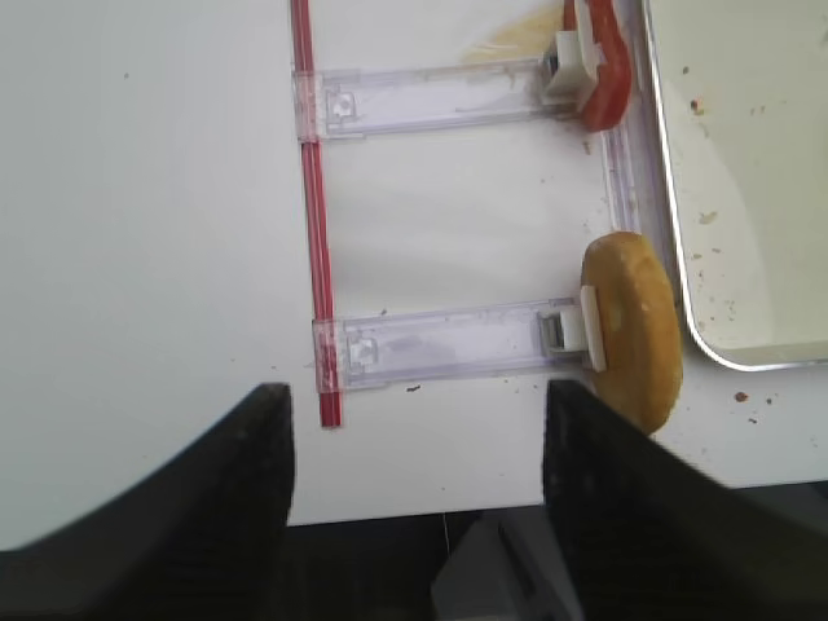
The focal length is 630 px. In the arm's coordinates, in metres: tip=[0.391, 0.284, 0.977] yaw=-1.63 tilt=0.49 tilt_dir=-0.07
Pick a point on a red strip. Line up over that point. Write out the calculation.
Red strip: pixel (334, 400)
Going straight down, the gripper lands at: (413, 378)
Offset right in the image ≈ -0.041 m
Offset up in the image ≈ -0.010 m
Image right, in the arm's axes = (cos(yaw), sin(yaw)) = (cos(-1.63), sin(-1.63)) = (-0.059, -0.998)
Image up, in the arm's axes = (-sin(yaw), cos(yaw)) = (0.998, -0.059)
Move = offset right × image right + offset up × image up = -0.041 × (-0.059, -0.998) + (-0.010) × (0.998, -0.059) = (-0.008, 0.042) m
Goal = tip + move = (0.391, 0.284) + (-0.008, 0.042) = (0.383, 0.326) m
Length of the move = √((-0.008)² + 0.042²) = 0.043 m
Lined up before moving (within 0.02 m)? 0.043 ≥ 0.02, so no
